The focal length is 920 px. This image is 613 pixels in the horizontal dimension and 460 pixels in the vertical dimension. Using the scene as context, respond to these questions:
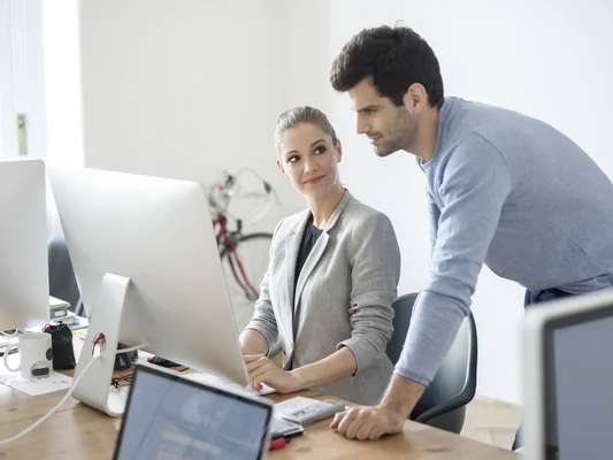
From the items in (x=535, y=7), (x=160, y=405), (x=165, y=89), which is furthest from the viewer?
(x=165, y=89)

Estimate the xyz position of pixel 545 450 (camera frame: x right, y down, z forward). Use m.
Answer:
(0.21, 0.19, 0.81)

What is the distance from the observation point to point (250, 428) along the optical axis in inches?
46.8

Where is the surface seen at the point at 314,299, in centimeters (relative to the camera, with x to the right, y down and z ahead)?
(2, 17, 223)

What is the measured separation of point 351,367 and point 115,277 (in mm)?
576

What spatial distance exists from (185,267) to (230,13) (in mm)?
2924

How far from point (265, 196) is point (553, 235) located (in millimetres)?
2735

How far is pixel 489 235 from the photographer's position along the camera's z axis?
68.4 inches

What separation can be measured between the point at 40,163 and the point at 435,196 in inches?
35.6

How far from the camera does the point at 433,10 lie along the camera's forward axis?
380 centimetres

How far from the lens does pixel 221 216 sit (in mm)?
4384

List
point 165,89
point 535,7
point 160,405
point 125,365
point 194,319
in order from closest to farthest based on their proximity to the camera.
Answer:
1. point 160,405
2. point 194,319
3. point 125,365
4. point 535,7
5. point 165,89

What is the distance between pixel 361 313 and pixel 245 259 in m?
2.39

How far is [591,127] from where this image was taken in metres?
3.32

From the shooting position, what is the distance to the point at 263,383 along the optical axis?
1985 millimetres

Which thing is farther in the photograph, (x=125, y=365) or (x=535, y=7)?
(x=535, y=7)

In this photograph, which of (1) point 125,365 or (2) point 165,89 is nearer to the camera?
(1) point 125,365

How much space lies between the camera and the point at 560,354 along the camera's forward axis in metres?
0.85

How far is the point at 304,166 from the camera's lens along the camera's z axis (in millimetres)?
2262

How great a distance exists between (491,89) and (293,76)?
1226mm

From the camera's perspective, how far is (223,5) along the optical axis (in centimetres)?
434

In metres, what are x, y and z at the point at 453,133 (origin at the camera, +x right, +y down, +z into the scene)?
(0.30, -0.19, 1.85)

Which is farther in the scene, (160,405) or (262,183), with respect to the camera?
(262,183)
